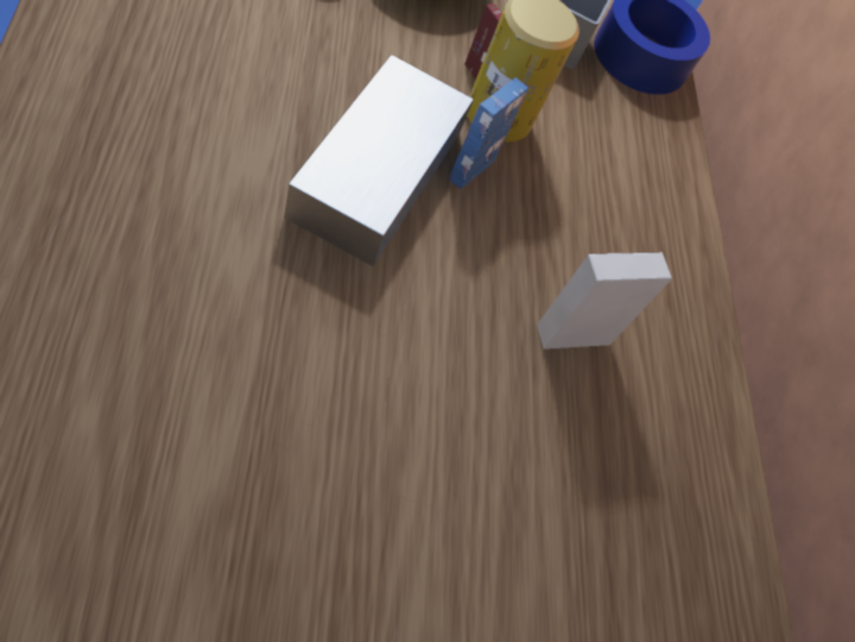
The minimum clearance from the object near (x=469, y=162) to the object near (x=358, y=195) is 0.014 m.
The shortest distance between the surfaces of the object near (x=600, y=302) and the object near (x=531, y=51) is 0.192 m.
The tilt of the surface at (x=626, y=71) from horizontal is 90°.
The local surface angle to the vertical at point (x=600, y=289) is 0°.
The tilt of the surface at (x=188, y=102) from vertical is 90°.
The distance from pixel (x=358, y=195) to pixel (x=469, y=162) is 0.114 m.
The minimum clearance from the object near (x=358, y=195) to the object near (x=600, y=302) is 0.140 m.
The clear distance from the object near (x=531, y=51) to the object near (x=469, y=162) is 0.017 m.
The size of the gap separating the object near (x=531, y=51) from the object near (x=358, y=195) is 0.015 m.
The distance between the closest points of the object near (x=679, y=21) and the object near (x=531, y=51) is 0.124 m.
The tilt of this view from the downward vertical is 33°.
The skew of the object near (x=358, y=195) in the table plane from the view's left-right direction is 65°.
